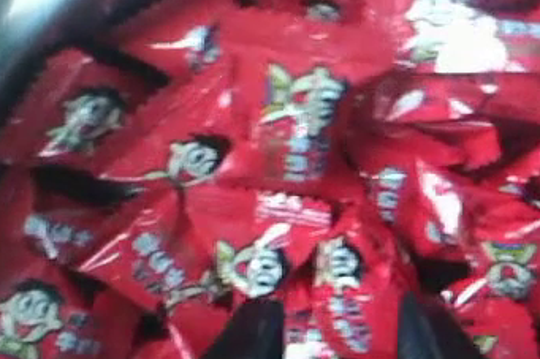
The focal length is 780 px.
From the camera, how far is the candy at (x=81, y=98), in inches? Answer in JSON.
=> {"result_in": 6.1}
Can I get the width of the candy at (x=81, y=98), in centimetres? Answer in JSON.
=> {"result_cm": 1.7}
